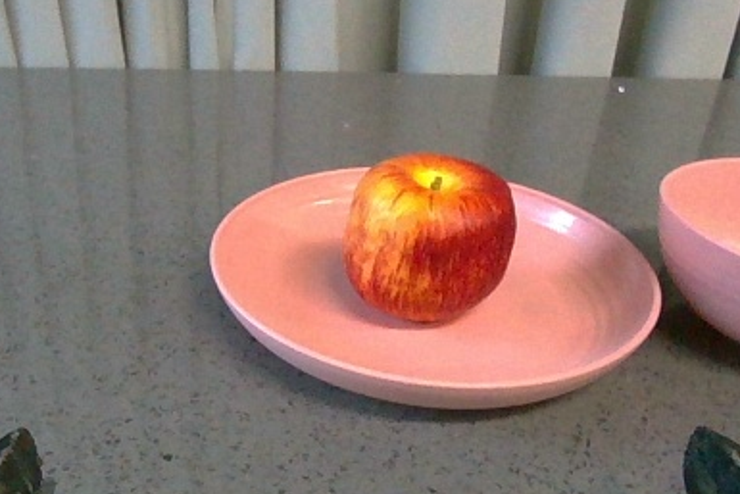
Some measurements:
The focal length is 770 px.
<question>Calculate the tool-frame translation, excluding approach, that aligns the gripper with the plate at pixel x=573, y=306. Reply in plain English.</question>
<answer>To line the gripper up with the plate at pixel x=573, y=306 in its own frame, it should move 12.3 cm to the right and 11.3 cm down.</answer>
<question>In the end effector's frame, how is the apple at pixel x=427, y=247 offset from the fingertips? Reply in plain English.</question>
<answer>The fingertips will meet the apple at pixel x=427, y=247 after a gripper-frame move of 4.8 cm to the right, 6.8 cm down and 18.4 cm forward.</answer>
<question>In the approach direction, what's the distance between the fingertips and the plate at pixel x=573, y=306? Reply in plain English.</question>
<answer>The remaining forward travel before the fingers are even with the plate at pixel x=573, y=306 is 21.2 cm.</answer>
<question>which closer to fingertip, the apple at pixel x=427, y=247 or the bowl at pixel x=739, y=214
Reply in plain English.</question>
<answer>Out of the apple at pixel x=427, y=247 and the bowl at pixel x=739, y=214, the TCP is closer to the apple.</answer>
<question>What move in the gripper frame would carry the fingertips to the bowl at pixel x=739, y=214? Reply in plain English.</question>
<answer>The fingertips will meet the bowl at pixel x=739, y=214 after a gripper-frame move of 21.8 cm to the right, 9.1 cm down and 26.3 cm forward.</answer>
